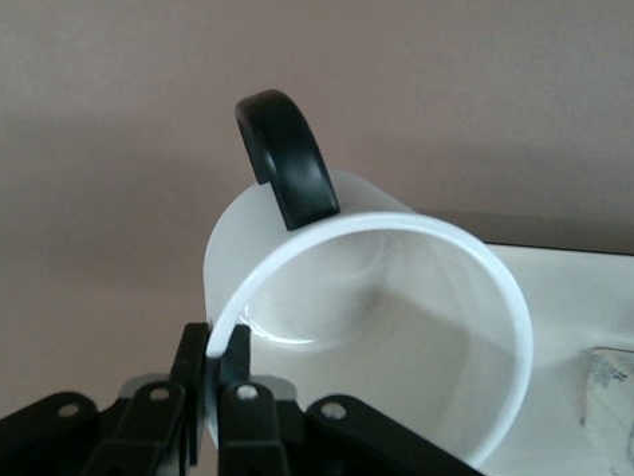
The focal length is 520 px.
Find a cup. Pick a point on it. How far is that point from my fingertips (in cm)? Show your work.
Where the fingertips would meet: at (215, 372), depth ≈ 16.4 cm
Cup: at (370, 301), depth ≈ 22.6 cm
Ahead = object depth - fingertip depth = 22.6 - 16.4 = 6.2 cm
Right of the fingertips ≈ 6.4 cm
Down from the fingertips ≈ -0.8 cm
Distance = √(ahead² + right² + down²) = √(6.2² + 6.4² + (-0.8)²) = 8.9 cm
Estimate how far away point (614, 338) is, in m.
0.397
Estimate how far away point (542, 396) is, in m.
0.409
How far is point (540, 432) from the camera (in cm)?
41.3
